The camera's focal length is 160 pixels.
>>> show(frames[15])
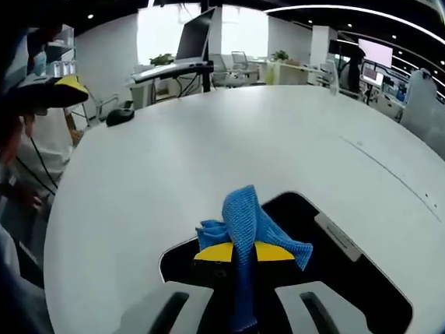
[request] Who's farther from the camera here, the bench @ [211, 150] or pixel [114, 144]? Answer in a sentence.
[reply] The more distant is pixel [114, 144].
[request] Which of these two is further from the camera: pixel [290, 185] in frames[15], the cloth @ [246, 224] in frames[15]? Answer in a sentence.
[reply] Pixel [290, 185] in frames[15] is the farther one.
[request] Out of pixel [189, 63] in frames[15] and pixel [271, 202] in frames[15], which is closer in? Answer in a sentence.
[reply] I'd say pixel [271, 202] in frames[15].
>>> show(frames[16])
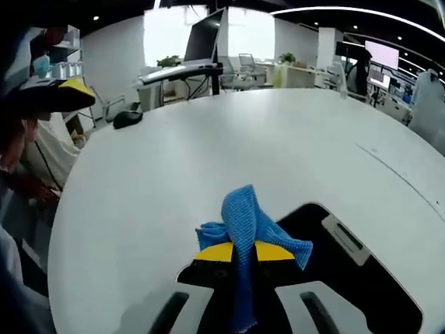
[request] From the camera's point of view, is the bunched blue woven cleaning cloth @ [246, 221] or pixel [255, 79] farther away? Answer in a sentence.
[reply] Pixel [255, 79] is the farther one.
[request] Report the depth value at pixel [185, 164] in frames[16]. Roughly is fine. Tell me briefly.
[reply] Approximately 0.23 m.
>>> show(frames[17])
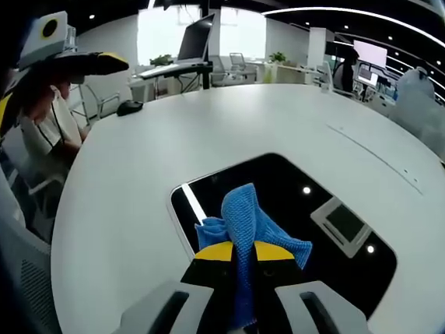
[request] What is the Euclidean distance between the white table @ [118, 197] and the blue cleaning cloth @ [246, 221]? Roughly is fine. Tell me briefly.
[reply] Close to 0.17 m.
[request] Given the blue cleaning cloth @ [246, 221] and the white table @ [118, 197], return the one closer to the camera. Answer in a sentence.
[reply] The closer one is the blue cleaning cloth.
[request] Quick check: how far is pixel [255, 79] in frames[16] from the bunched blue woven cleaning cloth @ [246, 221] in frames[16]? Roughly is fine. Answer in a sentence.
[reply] That's roughly 4.32 m.
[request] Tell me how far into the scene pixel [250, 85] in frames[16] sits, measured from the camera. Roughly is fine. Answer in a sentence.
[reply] The camera is 2.95 m from pixel [250, 85] in frames[16].
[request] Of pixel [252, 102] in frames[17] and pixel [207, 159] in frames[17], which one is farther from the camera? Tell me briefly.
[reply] Probably pixel [252, 102] in frames[17].
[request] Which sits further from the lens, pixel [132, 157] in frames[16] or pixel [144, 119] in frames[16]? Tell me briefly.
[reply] Pixel [144, 119] in frames[16], by depth.
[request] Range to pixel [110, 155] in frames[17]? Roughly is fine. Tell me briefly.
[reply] About 0.26 m.
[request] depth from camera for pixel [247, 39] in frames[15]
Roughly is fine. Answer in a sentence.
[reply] The depth is 3.73 m.
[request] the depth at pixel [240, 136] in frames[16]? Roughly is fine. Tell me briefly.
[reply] Roughly 0.29 m.
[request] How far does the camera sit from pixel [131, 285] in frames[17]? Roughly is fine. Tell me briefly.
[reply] Close to 0.10 m.
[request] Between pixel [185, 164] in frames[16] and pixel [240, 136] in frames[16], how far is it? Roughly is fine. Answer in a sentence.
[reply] They're about 0.11 m apart.
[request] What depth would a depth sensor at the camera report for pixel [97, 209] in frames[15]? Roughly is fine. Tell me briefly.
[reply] Approximately 0.17 m.
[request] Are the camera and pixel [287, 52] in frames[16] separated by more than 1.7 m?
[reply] Yes
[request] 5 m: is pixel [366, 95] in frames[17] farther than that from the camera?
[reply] No
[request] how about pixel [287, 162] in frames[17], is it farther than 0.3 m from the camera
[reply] No
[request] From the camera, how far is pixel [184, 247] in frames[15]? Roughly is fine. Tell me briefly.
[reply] Maybe 0.13 m.
